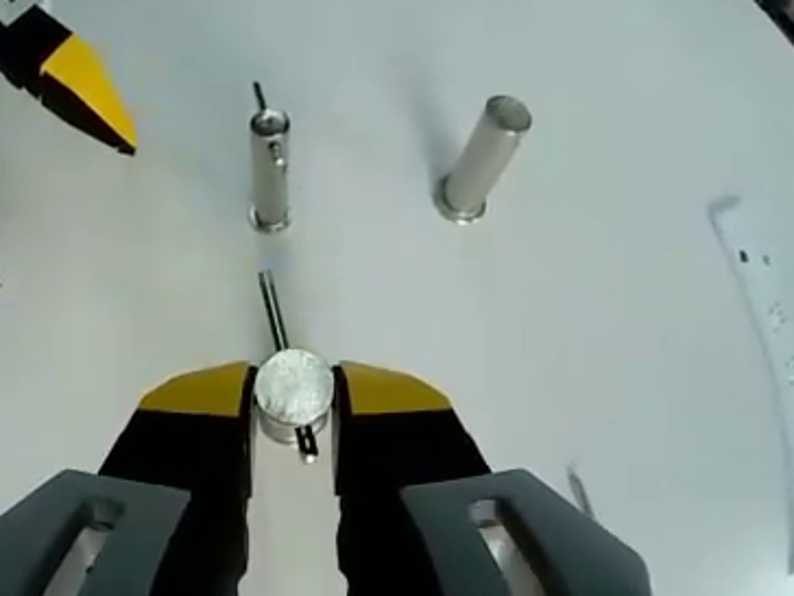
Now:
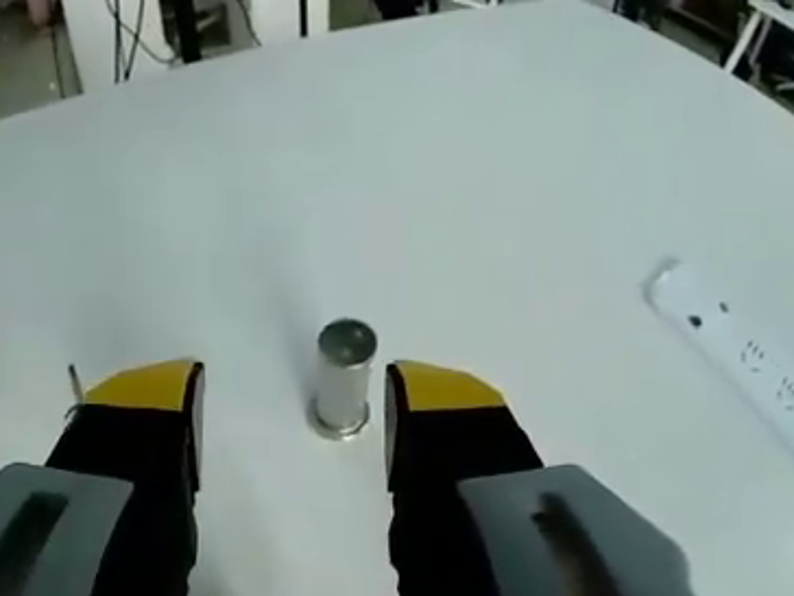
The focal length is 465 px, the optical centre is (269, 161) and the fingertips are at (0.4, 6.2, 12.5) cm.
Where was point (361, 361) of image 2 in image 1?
[517, 129]
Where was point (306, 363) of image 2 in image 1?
[435, 151]
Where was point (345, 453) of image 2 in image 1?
[467, 234]
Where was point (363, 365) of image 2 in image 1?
[516, 135]
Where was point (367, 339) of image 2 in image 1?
[522, 111]
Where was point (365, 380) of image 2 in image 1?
[506, 158]
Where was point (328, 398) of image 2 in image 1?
[457, 180]
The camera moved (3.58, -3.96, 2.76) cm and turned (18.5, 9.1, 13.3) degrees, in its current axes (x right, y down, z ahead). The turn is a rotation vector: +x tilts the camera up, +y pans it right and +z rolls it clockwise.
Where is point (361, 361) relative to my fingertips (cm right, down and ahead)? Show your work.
Match in image 1: (517, 129)
Lens distortion: too large to triangulate
Estimated depth: about 13.5 cm
Right of the camera: about 2.9 cm
Down from the camera: about 6.3 cm
Offset = (right, down, depth) - fingertips = (2.9, 6.3, 13.5) - (0.4, 6.2, 12.5) = (2.5, 0.1, 1.0) cm
Would closing now pinch that exact spot? maybe
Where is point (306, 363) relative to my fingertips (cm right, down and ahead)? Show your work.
Match in image 1: (435, 151)
Lens distortion: too large to triangulate
Estimated depth: about 20.2 cm
Right of the camera: about 1.7 cm
Down from the camera: about 9.4 cm
Offset = (right, down, depth) - fingertips = (1.7, 9.4, 20.2) - (0.4, 6.2, 12.5) = (1.3, 3.2, 7.7) cm
Would closing now pinch that exact spot? no
